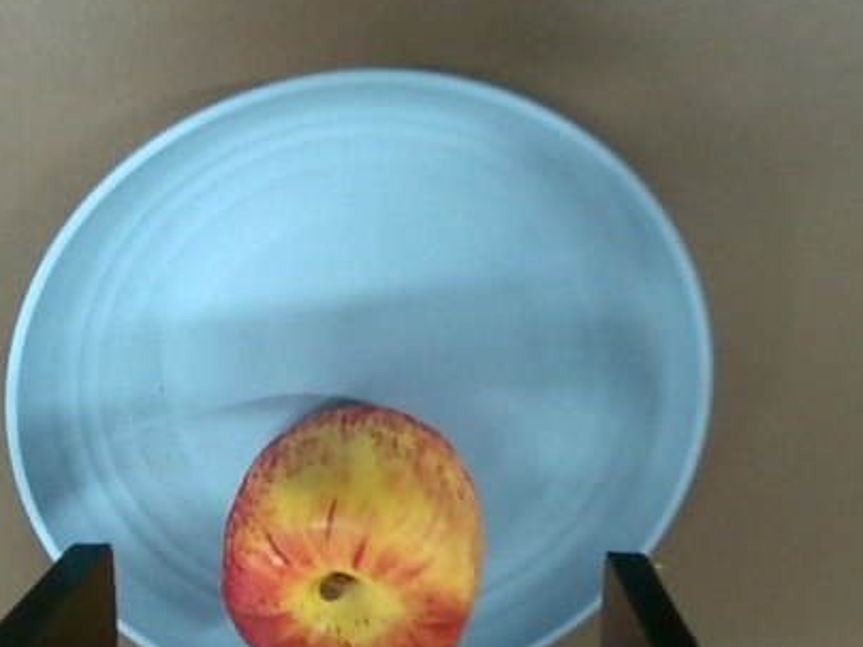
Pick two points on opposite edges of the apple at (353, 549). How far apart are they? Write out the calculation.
Actual size ≈ 6.8 cm
Edges: (225, 549), (483, 549)
Size in pixels = 483 − 225 = 258 px
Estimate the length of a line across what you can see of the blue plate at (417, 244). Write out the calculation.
Actual size ≈ 19.6 cm
Edges: (7, 386), (710, 386)
Size in pixels = 710 − 7 = 703 px
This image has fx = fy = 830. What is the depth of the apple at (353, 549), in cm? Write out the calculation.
Distance = focal length × actual size ÷ size in pixels = 830 × 6.8 ÷ 258 = 21.9 cm
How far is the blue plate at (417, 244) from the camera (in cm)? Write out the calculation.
Distance = focal length × actual size ÷ size in pixels = 830 × 19.6 ÷ 703 = 23.1 cm
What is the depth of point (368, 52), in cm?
22.8
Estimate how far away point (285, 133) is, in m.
0.220
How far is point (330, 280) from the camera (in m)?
0.242
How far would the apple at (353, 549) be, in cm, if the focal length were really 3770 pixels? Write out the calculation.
Distance = focal length × actual size ÷ size in pixels = 3770 × 6.8 ÷ 258 = 99.4 cm
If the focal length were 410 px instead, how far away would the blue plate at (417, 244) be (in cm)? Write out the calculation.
Distance = focal length × actual size ÷ size in pixels = 410 × 19.6 ÷ 703 = 11.4 cm
